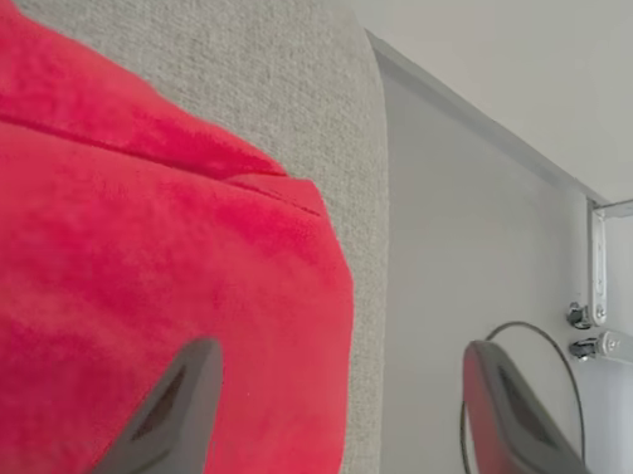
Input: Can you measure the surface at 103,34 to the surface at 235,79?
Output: 0.054 meters.
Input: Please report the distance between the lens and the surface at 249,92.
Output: 0.241 meters.
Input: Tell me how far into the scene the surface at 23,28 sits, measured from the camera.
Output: 0.177 meters.
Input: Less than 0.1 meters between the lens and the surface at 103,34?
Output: No.
